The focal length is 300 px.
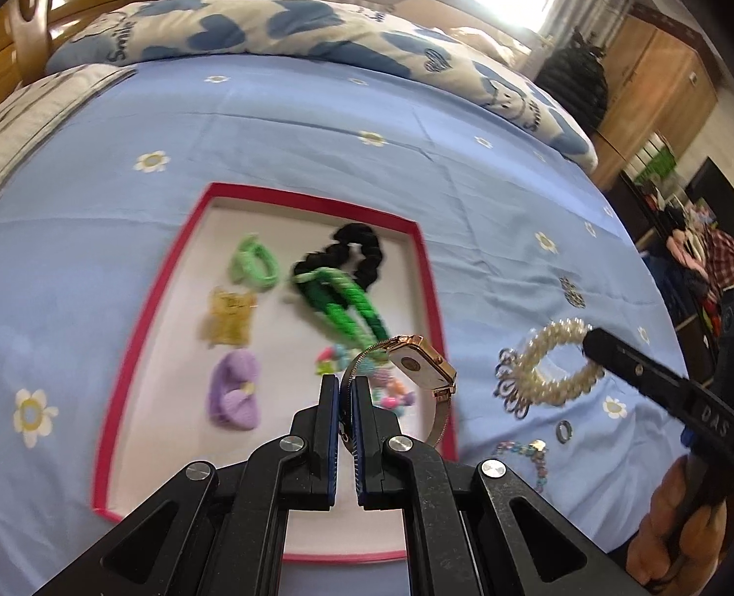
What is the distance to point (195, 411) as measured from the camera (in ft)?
0.529

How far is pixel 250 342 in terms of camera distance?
0.204 metres

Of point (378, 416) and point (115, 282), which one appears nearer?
point (378, 416)

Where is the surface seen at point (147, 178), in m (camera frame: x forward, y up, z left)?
(0.256, 0.138, 0.243)

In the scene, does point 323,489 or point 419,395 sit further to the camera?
point 419,395

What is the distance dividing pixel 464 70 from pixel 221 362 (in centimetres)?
98.9

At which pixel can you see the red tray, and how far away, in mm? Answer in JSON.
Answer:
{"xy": [422, 261], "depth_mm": 279}

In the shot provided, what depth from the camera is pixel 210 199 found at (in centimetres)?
25.6

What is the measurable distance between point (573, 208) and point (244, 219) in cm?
76.2

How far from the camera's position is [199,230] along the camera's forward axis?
0.795ft

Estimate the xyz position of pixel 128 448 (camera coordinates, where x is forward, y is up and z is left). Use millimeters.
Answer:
(127, -93, 145)

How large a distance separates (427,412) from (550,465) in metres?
0.150

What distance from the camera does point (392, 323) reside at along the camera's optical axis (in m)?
0.254

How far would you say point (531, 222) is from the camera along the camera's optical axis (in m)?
0.468

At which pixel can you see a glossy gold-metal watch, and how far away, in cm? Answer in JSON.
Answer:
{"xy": [421, 365], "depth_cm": 13.7}

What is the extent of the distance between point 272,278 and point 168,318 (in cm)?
8.8

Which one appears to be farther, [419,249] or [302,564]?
[419,249]

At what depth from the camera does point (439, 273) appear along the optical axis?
31.2 centimetres

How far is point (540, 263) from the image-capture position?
0.407 m
